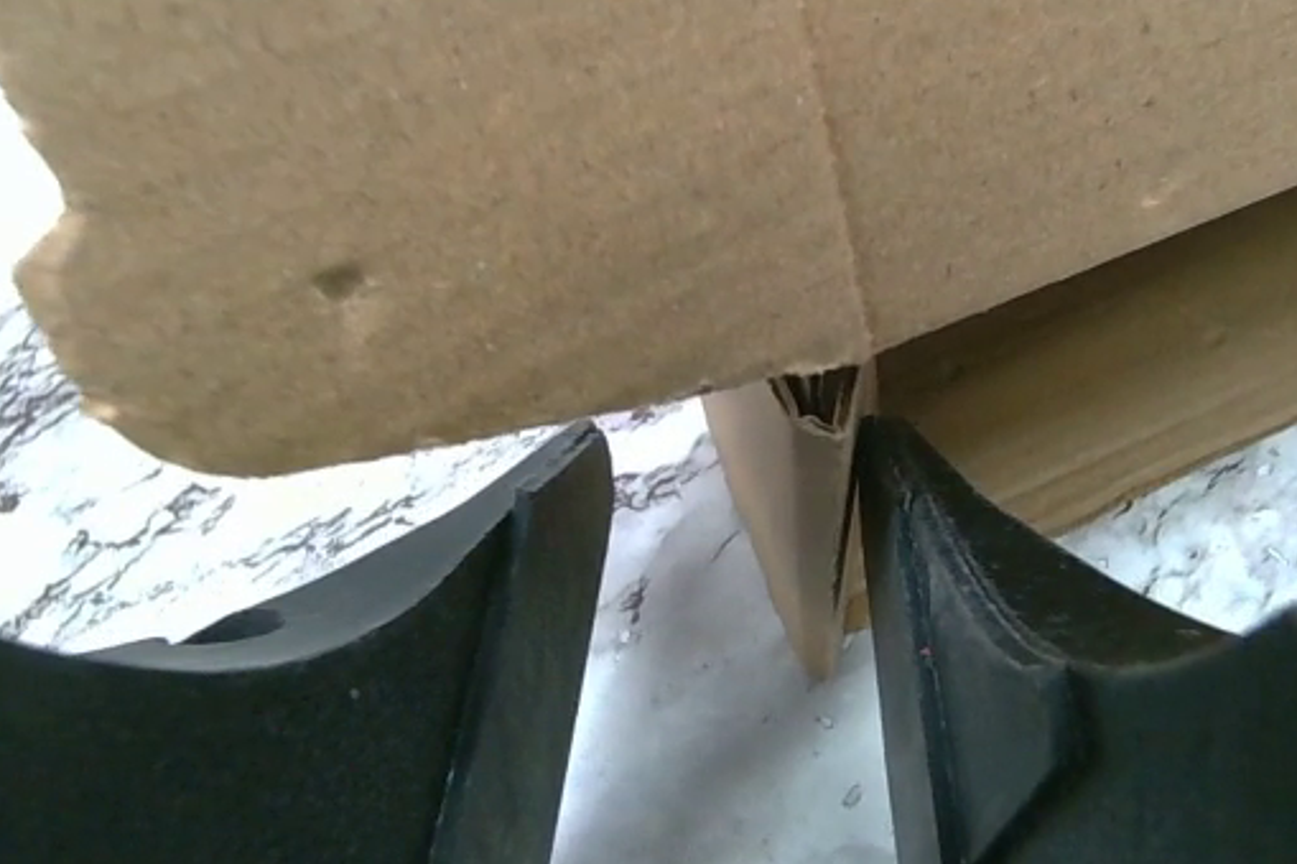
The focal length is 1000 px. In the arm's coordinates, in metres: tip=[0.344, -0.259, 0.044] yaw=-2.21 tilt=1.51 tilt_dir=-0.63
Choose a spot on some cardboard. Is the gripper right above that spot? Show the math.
Cardboard: pixel (485, 62)
Going straight down, the gripper lands at: (739, 476)
Gap right in the image ~ -0.007 m
Gap up in the image ~ -0.022 m (measured parallel to the ground, though from here the point appears above the landing spot)
Image right, in the arm's axes = (cos(yaw), sin(yaw)) = (cos(-2.21), sin(-2.21)) = (-0.597, -0.803)
Image up, in the arm's axes = (-sin(yaw), cos(yaw)) = (0.803, -0.597)
Move = gap right * image right + gap up * image up = -0.007 * (-0.597, -0.803) + (-0.022) * (0.803, -0.597) = (-0.013, 0.019) m
Target = tip + move = (0.344, -0.259) + (-0.013, 0.019) = (0.331, -0.240) m
Distance to move = sqrt((-0.013)**2 + 0.019**2) = 0.023 m
Lined up (within 0.02 m)? 0.023 >= 0.02, so no
